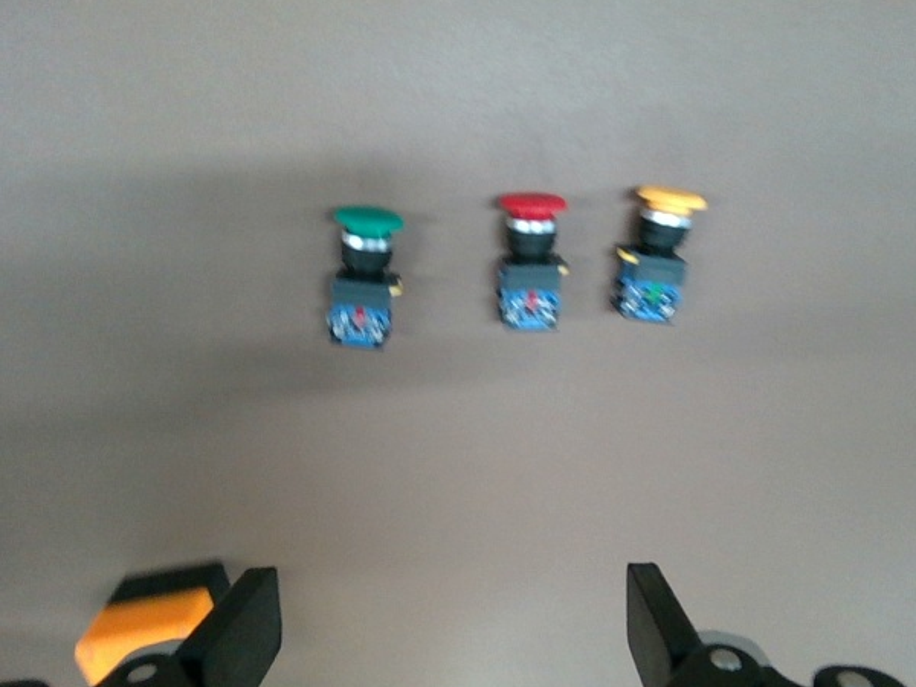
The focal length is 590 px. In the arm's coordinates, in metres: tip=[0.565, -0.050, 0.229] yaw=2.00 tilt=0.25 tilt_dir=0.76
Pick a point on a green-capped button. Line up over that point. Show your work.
Green-capped button: pixel (361, 220)
Spot straight below the gripper: (440, 329)
Gap right in the picture ≈ -0.041 m
Gap up in the picture ≈ 0.074 m
Picture right, in the arm's axes = (cos(yaw), sin(yaw)) = (cos(2.00), sin(2.00)) = (-0.416, 0.909)
Picture up, in the arm's axes = (-sin(yaw), cos(yaw)) = (-0.909, -0.416)
Move = gap right × picture right + gap up × picture up = -0.041 × (-0.416, 0.909) + 0.074 × (-0.909, -0.416) = (-0.050, -0.068) m
Goal = tip + move = (0.565, -0.050) + (-0.050, -0.068) = (0.515, -0.118) m
Distance to move = √((-0.050)² + (-0.068)²) = 0.084 m
Lined up already (within 0.02 m)? 0.084 ≥ 0.02, so no
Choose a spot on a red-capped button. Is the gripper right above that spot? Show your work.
Red-capped button: pixel (524, 205)
Spot straight below the gripper: (440, 329)
Gap right in the picture ≈ 0.049 m
Gap up in the picture ≈ 0.079 m
Picture right, in the arm's axes = (cos(yaw), sin(yaw)) = (cos(2.00), sin(2.00)) = (-0.416, 0.909)
Picture up, in the arm's axes = (-sin(yaw), cos(yaw)) = (-0.909, -0.416)
Move = gap right × picture right + gap up × picture up = 0.049 × (-0.416, 0.909) + 0.079 × (-0.909, -0.416) = (-0.092, 0.012) m
Goal = tip + move = (0.565, -0.050) + (-0.092, 0.012) = (0.473, -0.038) m
Distance to move = √((-0.092)² + 0.012²) = 0.093 m
Lined up (within 0.02 m)? 0.093 ≥ 0.02, so no
